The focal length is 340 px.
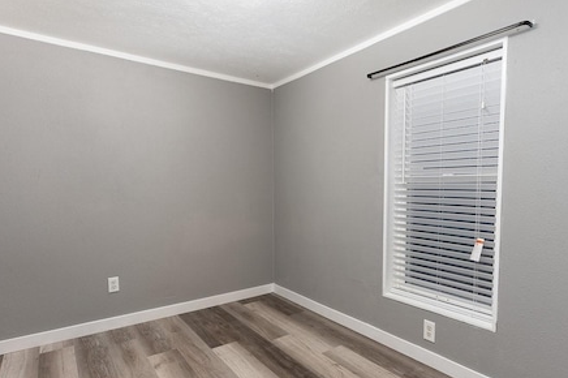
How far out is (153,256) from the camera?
3.19 metres

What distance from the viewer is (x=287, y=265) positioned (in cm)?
357

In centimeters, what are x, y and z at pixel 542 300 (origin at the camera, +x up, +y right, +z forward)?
(-57, 133, 151)

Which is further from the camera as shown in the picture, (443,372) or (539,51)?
(443,372)

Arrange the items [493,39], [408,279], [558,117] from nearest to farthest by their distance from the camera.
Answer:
[558,117]
[493,39]
[408,279]

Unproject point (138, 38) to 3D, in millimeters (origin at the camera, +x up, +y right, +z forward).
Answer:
(1109, -1048, 2777)

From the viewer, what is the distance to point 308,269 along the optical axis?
3251mm

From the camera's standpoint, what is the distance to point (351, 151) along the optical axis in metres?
2.75

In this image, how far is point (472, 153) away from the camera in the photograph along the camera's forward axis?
193cm

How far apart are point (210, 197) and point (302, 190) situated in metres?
0.91

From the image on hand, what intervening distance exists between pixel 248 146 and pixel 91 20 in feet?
5.20

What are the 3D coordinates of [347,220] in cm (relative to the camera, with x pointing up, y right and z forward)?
(-28, 55, 279)

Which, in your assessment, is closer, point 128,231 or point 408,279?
point 408,279

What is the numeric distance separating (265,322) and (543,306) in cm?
214

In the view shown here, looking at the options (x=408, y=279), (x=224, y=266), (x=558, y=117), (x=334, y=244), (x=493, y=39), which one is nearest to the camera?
(x=558, y=117)

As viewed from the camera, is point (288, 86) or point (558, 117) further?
point (288, 86)

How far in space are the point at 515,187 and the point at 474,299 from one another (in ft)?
2.41

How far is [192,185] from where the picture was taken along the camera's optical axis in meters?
3.37

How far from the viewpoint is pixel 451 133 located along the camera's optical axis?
206 centimetres

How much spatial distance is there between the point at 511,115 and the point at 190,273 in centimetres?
293

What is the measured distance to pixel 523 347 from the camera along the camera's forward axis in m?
1.58

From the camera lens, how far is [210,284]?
343cm

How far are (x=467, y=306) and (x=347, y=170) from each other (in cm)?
138
